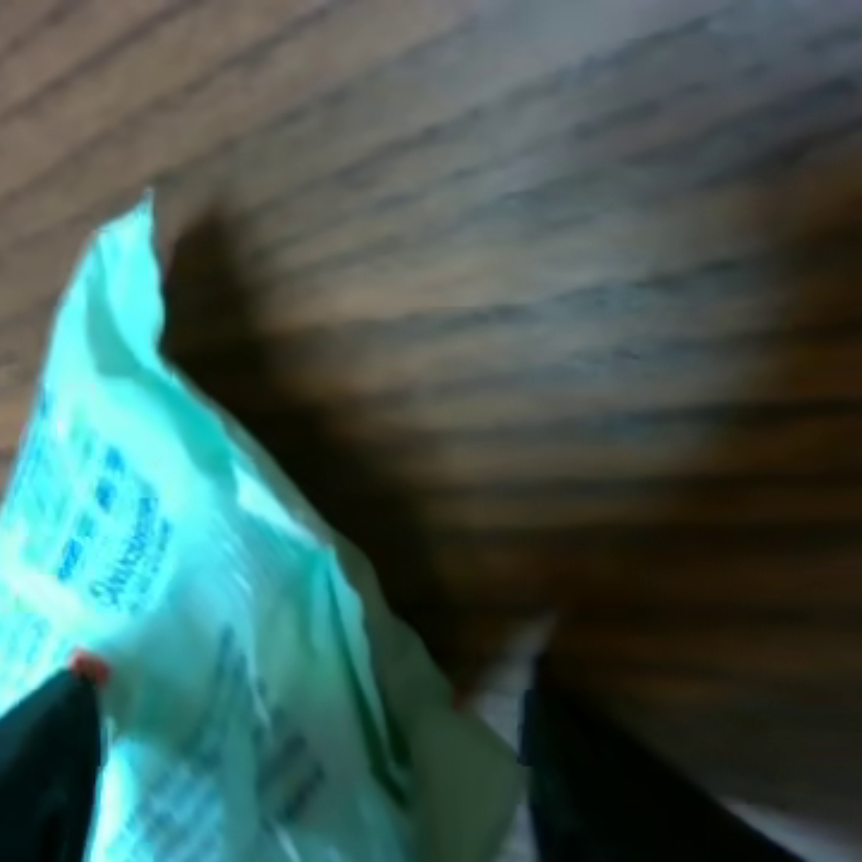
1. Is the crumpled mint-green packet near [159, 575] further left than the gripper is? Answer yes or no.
yes
